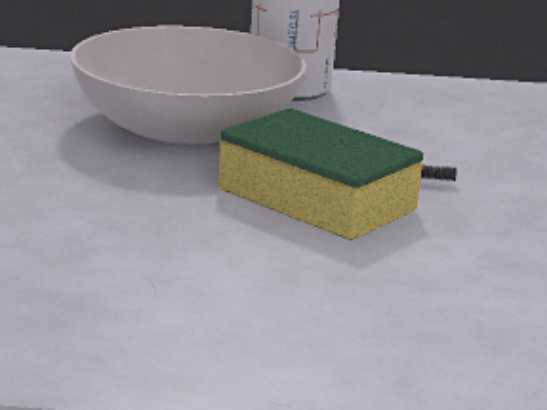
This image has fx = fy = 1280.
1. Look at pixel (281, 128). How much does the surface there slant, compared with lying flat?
0°
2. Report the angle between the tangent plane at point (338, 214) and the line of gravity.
0°
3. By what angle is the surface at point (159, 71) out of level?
47°
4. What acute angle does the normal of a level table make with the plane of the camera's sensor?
23°
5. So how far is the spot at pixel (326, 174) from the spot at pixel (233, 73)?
24 cm
